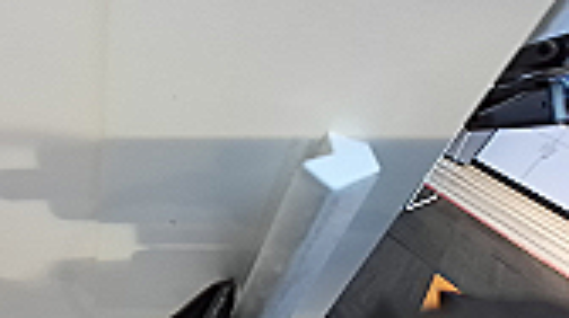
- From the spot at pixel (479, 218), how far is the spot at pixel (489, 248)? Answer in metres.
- About 0.406 metres
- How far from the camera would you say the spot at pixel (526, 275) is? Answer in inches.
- About 78.2 inches
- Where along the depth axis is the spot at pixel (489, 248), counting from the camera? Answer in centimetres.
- About 212.2 centimetres
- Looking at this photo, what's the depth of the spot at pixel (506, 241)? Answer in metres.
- About 2.283 metres
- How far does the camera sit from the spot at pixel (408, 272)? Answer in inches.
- About 65.8 inches
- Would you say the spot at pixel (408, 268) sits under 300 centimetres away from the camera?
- Yes
